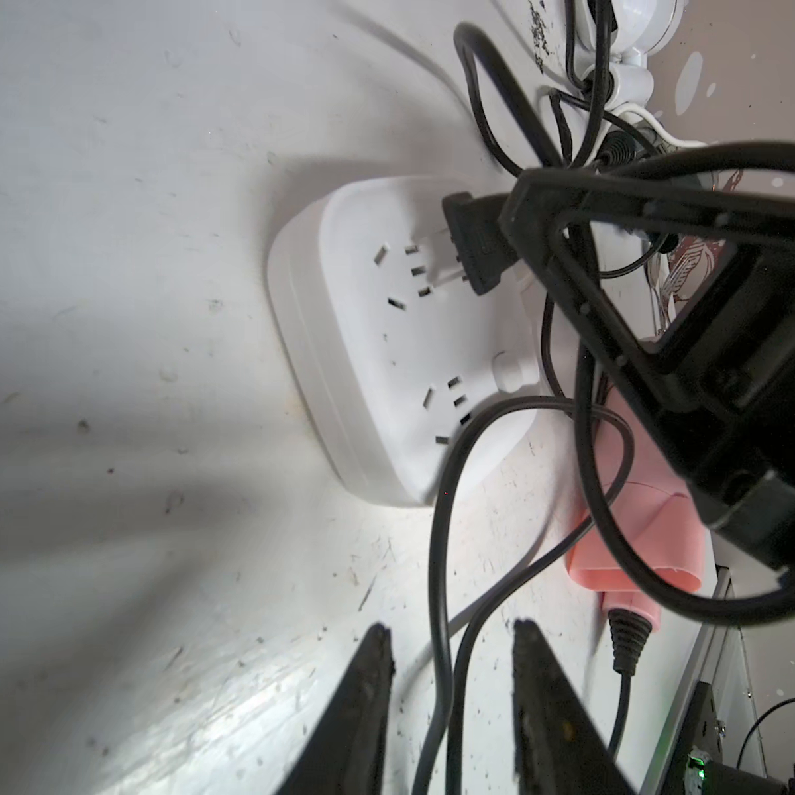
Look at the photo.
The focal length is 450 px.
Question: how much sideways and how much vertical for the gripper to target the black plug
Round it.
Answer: 0 inches right, then 3 inches up

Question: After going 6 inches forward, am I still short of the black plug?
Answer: no

